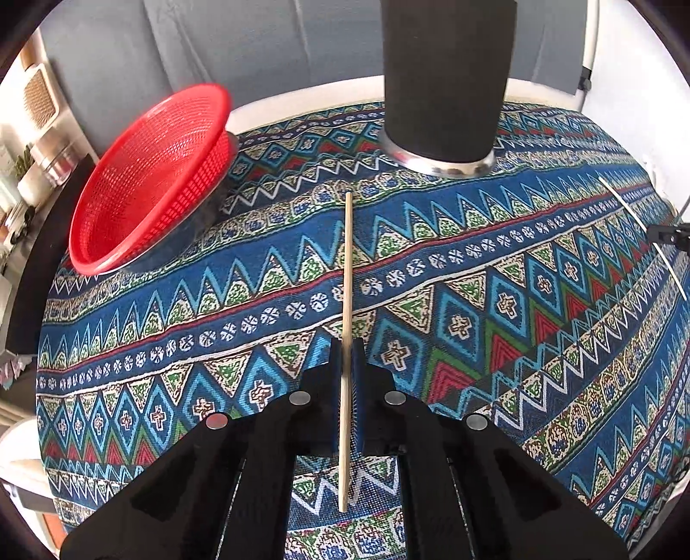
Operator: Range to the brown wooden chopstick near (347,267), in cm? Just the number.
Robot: 15.0
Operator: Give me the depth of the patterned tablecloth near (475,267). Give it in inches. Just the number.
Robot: 6.0
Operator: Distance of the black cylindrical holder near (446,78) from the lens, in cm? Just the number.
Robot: 13.3
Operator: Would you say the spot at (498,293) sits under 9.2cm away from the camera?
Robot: no
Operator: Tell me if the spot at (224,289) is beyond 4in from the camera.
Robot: yes
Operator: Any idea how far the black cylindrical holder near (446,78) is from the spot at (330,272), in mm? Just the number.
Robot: 157
